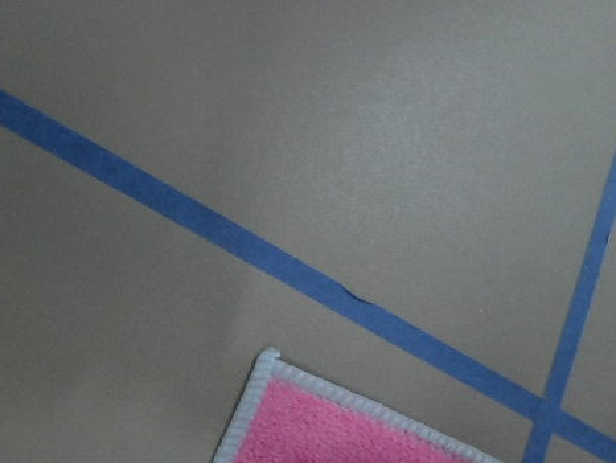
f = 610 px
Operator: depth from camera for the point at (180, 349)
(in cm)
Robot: 20.2 centimetres
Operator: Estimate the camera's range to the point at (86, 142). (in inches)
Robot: 7.8 inches
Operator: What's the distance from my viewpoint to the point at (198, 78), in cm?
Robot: 21.6 centimetres
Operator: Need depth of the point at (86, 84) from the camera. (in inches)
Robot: 7.9 inches
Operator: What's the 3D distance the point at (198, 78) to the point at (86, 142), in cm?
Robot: 4.6 centimetres
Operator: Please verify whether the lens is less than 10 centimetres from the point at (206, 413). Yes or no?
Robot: no
